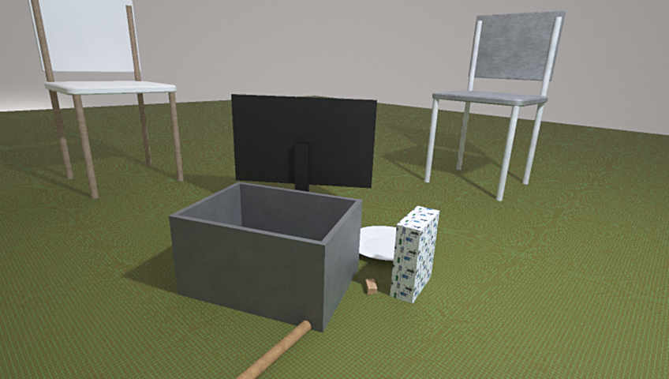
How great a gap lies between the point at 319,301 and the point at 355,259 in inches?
10.27

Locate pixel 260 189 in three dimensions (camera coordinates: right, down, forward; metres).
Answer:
(-0.223, 0.001, 1.132)

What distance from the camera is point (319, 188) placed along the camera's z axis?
182.8 centimetres

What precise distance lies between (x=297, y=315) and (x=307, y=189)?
0.720 m

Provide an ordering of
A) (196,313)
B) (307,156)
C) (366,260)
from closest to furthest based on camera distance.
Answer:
(196,313) → (366,260) → (307,156)

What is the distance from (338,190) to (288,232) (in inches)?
27.13

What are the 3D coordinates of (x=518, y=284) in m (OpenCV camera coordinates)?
(0.524, 0.270, 1.063)

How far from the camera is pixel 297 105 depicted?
1.439 meters

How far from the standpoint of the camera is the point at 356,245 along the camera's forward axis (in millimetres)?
1060

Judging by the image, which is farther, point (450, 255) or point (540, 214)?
point (540, 214)

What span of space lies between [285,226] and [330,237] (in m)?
0.355

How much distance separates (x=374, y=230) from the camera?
1.345 metres

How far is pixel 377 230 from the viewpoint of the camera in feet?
4.419

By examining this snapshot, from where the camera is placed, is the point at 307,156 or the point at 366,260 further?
the point at 307,156

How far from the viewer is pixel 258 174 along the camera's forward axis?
1543mm

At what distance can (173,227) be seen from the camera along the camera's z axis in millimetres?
902

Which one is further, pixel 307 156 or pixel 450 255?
pixel 307 156

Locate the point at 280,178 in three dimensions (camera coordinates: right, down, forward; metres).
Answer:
(-0.223, -0.044, 1.540)

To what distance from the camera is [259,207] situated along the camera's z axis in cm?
115.1

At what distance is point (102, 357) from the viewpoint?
75.7cm

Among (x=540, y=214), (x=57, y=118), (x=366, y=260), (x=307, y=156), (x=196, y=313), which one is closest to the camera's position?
(x=196, y=313)

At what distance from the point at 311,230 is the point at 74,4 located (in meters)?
1.584

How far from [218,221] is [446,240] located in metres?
0.772
